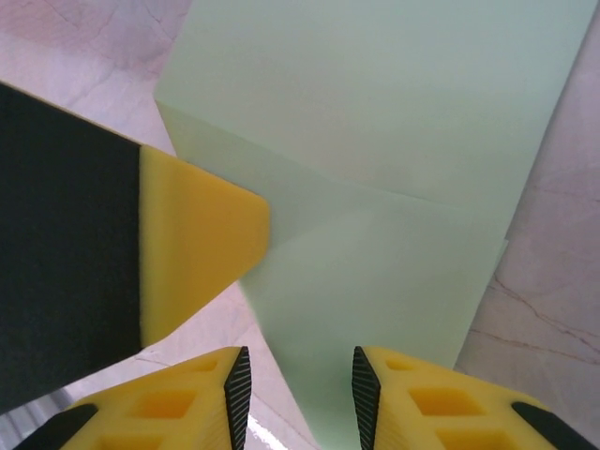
Operator: Along the viewing direction, how far away is the spot at (x=335, y=428)?
Robot: 11.9 centimetres
Operator: checking depth order, the spot at (x=504, y=224) or the spot at (x=217, y=60) nearer the camera?
Robot: The spot at (x=504, y=224)
Operator: Distance of the spot at (x=518, y=215) from the lens?
Robot: 8.8 centimetres
